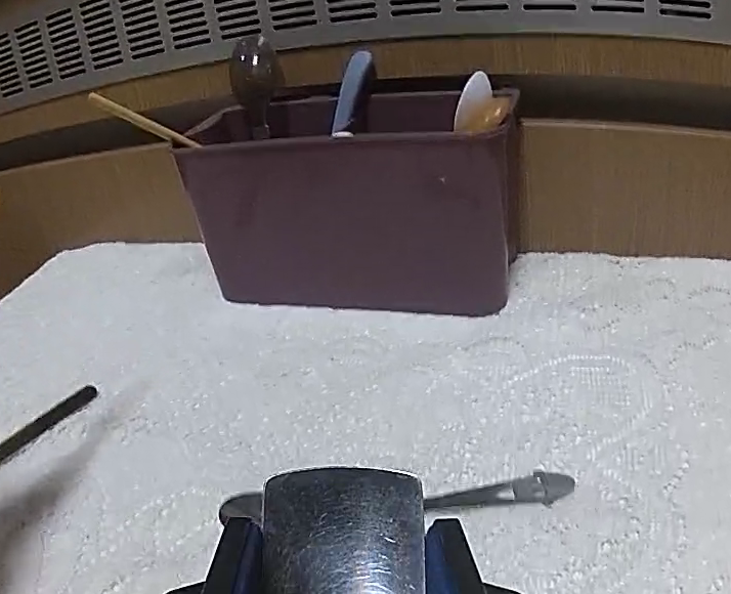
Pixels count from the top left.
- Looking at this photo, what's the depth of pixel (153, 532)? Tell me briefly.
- The distance between the lens and pixel (153, 532) is 236 mm.
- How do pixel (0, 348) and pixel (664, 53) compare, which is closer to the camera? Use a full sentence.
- Looking at pixel (0, 348) and pixel (664, 53), what sits nearer the lens is pixel (664, 53).
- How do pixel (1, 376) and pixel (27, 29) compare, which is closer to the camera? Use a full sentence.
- Of the two, pixel (1, 376) and pixel (27, 29), the one nearest the camera is pixel (1, 376).
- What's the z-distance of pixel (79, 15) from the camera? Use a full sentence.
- From the look of it, pixel (79, 15) is 393 mm from the camera.
